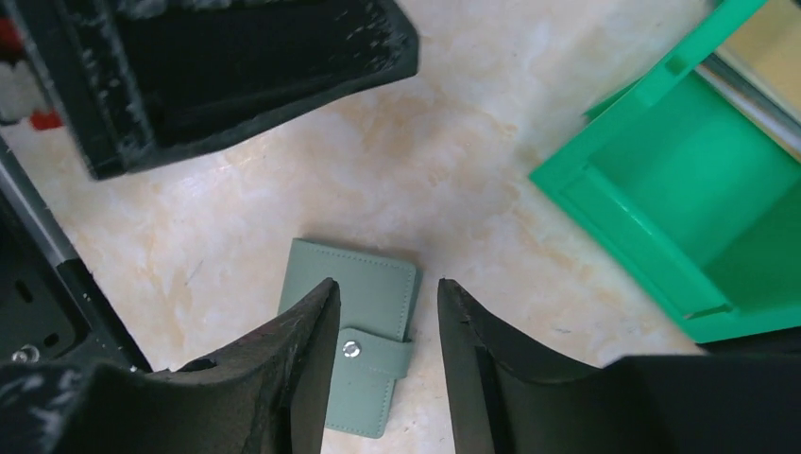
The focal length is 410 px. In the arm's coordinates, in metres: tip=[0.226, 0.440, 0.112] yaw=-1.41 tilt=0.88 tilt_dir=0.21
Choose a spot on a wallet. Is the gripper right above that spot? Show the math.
Wallet: at (379, 279)
Going straight down, the gripper lands at: (401, 268)
Gap right in the image: about -0.012 m
Gap up in the image: about -0.006 m
Image right, in the arm's axes = (cos(yaw), sin(yaw)) = (cos(-1.41), sin(-1.41)) = (0.160, -0.987)
Image up, in the arm's axes = (-sin(yaw), cos(yaw)) = (0.987, 0.160)
Move = gap right * image right + gap up * image up = -0.012 * (0.160, -0.987) + (-0.006) * (0.987, 0.160) = (-0.008, 0.011) m
New position = tip + move = (0.226, 0.440) + (-0.008, 0.011) = (0.218, 0.451) m
Length of the move = sqrt((-0.008)^2 + 0.011^2) = 0.014 m
Lined up (within 0.02 m)? 0.014 < 0.02, so yes
